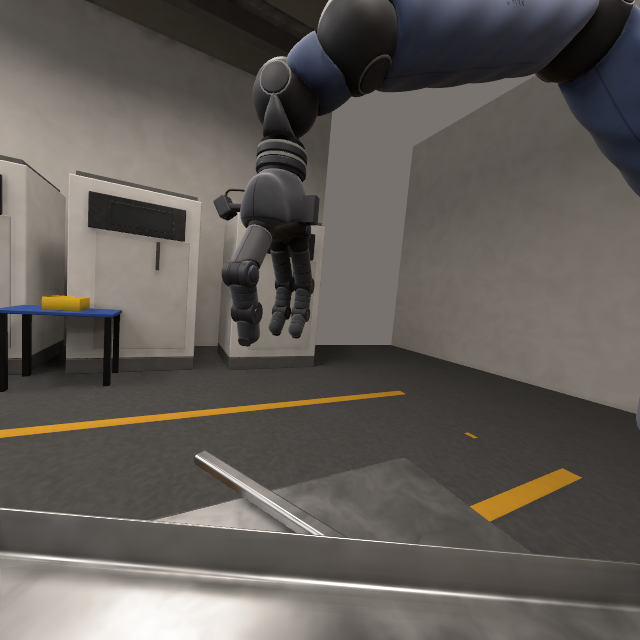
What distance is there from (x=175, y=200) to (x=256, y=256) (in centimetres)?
398.6

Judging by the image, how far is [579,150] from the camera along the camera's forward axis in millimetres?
4296

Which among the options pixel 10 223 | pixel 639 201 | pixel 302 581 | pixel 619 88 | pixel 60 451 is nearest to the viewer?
pixel 302 581

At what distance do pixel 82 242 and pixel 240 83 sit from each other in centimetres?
429.9

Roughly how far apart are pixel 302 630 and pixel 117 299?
400.9 centimetres

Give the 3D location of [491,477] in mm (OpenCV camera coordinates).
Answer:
(1198, 1100, 1963)

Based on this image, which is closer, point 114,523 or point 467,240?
point 114,523

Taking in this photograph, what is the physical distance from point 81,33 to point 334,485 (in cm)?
693.1

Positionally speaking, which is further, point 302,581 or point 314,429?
point 314,429

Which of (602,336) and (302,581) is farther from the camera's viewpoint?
(602,336)

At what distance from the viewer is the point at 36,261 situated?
3249 millimetres

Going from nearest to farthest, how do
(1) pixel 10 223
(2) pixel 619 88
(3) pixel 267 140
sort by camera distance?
1. (3) pixel 267 140
2. (2) pixel 619 88
3. (1) pixel 10 223

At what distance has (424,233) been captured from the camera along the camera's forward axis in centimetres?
692.9

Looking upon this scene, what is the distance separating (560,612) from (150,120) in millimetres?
6509

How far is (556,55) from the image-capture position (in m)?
0.420

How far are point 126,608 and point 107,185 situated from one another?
13.676ft

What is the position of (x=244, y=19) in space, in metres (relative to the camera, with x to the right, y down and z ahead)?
(-1.109, -4.414, 4.128)

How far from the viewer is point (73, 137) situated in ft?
14.130

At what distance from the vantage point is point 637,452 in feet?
8.364

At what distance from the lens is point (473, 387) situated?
4230 millimetres

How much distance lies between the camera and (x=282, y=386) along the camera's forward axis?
137.80 inches

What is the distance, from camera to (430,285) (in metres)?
6.700

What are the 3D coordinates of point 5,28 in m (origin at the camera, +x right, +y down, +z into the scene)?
(-4.330, -4.013, 3.869)
